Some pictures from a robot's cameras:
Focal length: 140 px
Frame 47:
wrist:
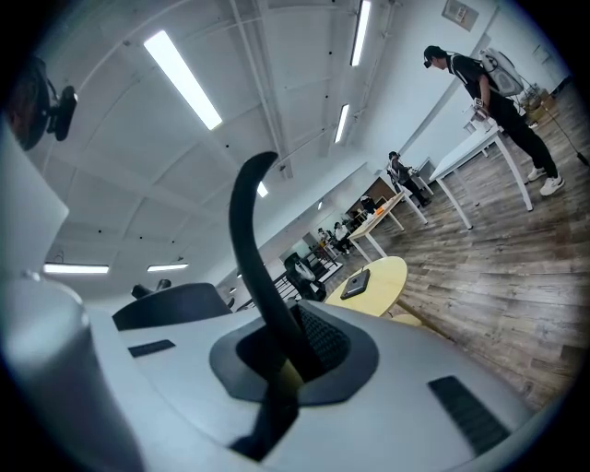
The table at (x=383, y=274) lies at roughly 0.7 metres from the camera.
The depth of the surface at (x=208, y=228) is 4.1 metres.
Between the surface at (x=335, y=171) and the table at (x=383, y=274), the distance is 4.5 metres.
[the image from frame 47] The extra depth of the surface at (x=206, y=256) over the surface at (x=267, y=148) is 1.3 metres.
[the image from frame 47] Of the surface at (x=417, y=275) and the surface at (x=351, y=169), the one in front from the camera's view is the surface at (x=417, y=275).
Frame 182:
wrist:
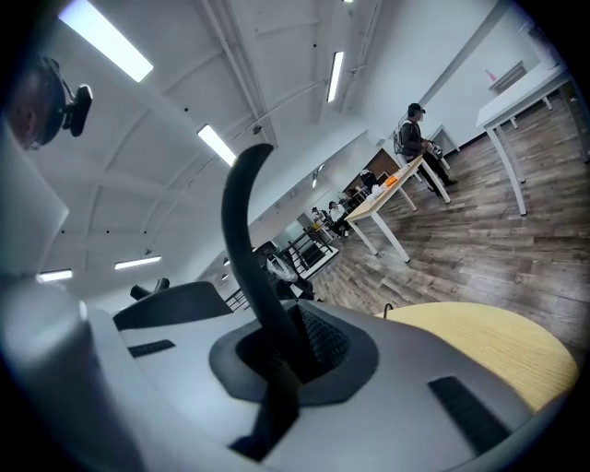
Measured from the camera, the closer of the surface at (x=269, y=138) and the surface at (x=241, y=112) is the surface at (x=241, y=112).
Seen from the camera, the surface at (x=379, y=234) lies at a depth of 2.4 metres.
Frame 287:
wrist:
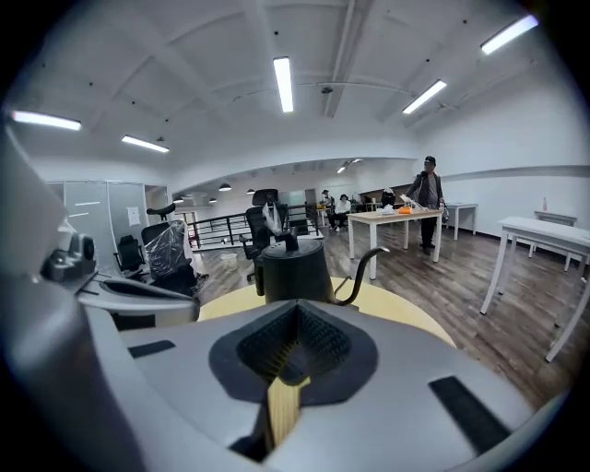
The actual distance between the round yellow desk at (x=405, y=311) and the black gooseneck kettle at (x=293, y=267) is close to 0.3 metres.
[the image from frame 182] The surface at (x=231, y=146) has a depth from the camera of 2.7 metres.
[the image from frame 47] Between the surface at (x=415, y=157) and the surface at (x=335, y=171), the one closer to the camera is the surface at (x=415, y=157).
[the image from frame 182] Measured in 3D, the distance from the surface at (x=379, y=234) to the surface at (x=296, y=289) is 1.9 metres.
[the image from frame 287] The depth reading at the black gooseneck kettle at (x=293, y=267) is 0.2 metres.
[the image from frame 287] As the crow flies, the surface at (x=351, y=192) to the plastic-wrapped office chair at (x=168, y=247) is 5.4 metres.
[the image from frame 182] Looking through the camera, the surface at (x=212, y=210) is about 3.6 metres away.
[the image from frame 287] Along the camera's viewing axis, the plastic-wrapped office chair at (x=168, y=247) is 1.1 metres out.
